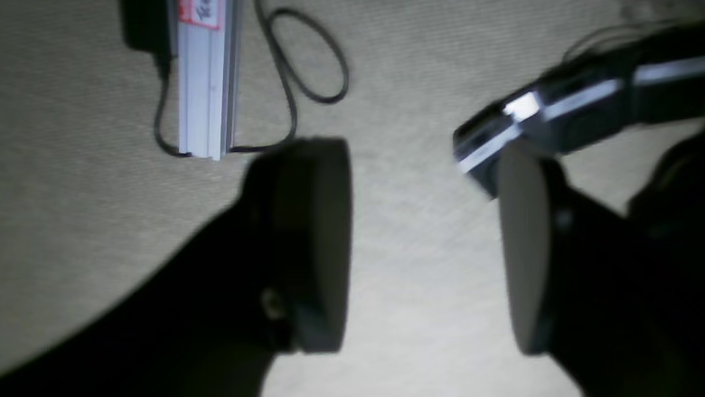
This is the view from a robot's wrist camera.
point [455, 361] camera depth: 94.9 cm
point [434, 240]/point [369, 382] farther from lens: point [369, 382]
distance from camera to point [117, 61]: 81.0 cm
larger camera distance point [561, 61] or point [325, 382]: point [325, 382]
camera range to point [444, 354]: 94.6 cm
